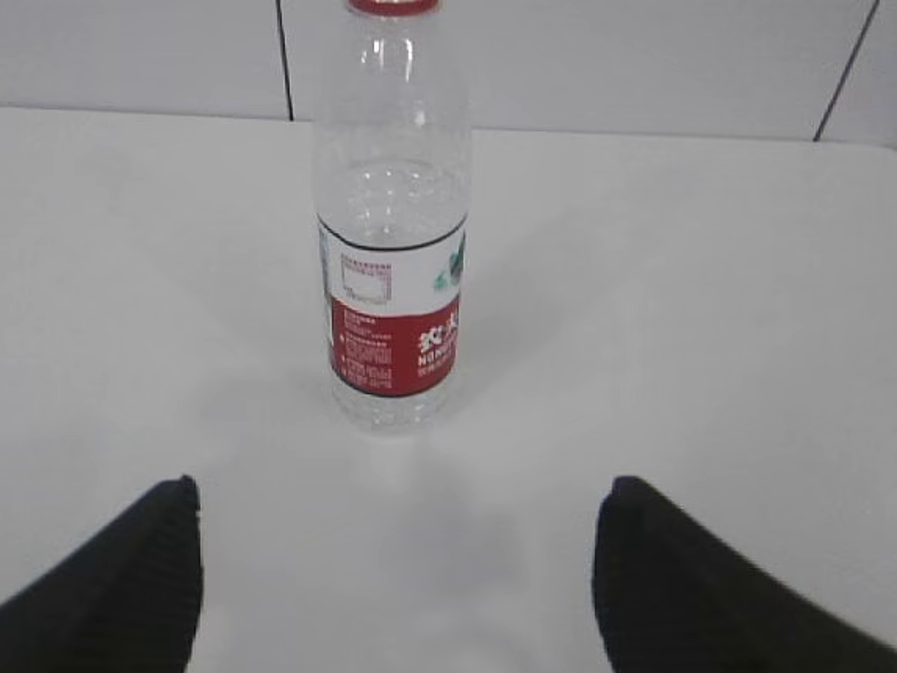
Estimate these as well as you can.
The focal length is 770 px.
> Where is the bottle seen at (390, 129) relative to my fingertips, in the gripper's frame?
0.1 in to the right / 1.2 in up / 7.0 in forward.
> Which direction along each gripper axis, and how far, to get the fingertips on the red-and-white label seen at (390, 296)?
0.1 in to the right / 1.4 in down / 7.6 in forward.
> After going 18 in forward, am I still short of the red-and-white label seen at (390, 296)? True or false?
False.
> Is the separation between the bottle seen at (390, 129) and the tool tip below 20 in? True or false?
True.
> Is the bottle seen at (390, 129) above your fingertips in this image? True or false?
True.
